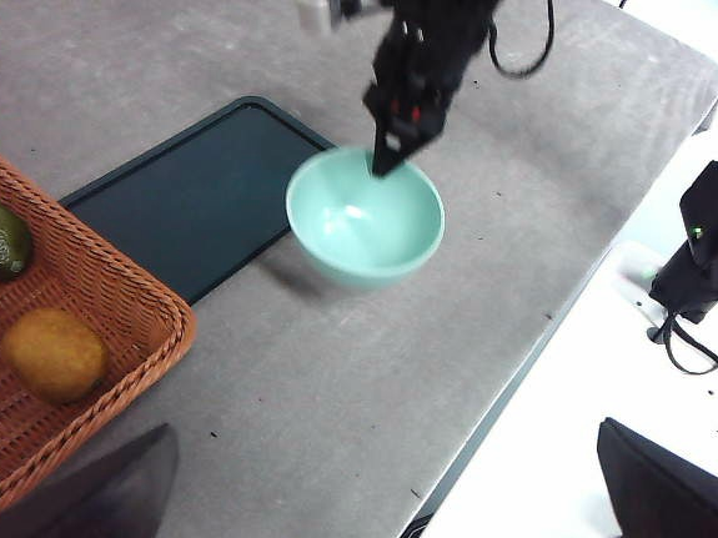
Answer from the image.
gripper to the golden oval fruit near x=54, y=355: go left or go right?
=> Left
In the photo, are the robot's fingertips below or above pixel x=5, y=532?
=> Above
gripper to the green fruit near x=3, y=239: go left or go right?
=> Left
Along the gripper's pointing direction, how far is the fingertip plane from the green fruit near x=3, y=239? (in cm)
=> 31.3 cm
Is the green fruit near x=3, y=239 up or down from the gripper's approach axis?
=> Down
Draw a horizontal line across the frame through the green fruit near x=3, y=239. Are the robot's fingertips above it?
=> No
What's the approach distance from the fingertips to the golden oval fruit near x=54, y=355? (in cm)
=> 24.2 cm
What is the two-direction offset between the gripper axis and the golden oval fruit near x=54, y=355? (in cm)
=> Left: 22.7 cm and down: 9.8 cm
